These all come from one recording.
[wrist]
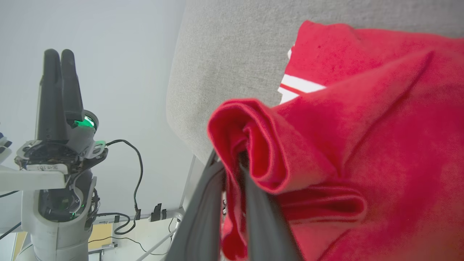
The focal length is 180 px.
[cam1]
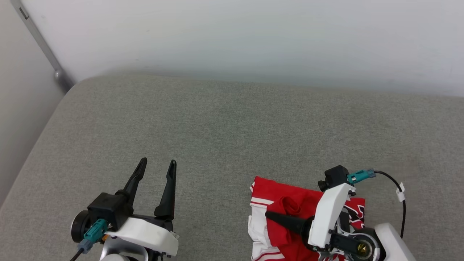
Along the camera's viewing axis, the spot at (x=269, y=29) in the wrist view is 19.9 centimeters out.
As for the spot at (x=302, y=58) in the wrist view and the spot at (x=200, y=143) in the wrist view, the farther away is the spot at (x=200, y=143) in the wrist view.
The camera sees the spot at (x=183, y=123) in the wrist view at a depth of 37.8 centimeters.
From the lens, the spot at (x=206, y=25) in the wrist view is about 33.4 centimeters away.
